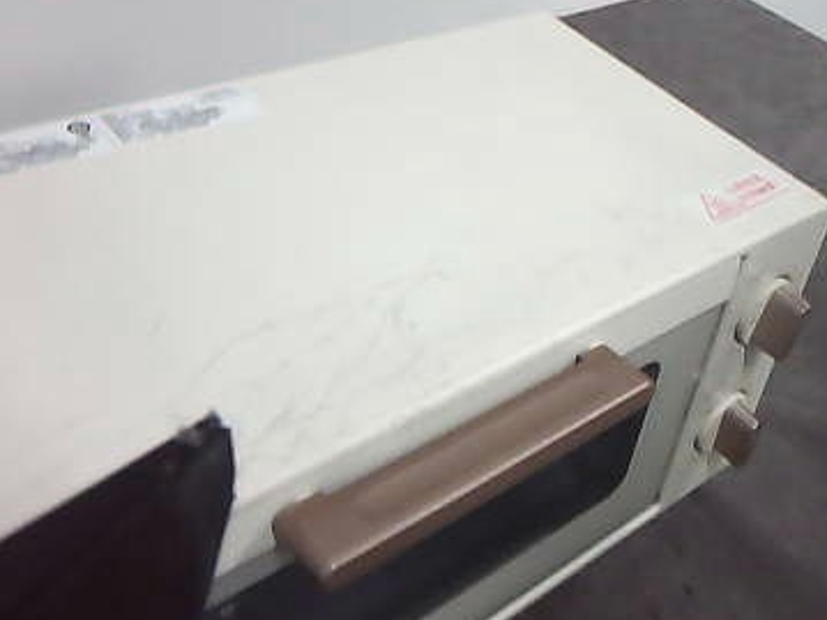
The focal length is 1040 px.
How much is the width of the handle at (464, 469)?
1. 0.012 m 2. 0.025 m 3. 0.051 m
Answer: 2
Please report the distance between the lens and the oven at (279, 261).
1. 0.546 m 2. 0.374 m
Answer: 2
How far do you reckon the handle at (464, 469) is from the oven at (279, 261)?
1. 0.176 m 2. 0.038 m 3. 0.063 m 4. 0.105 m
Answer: 4
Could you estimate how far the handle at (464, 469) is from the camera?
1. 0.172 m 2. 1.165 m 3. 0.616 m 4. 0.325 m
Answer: 4
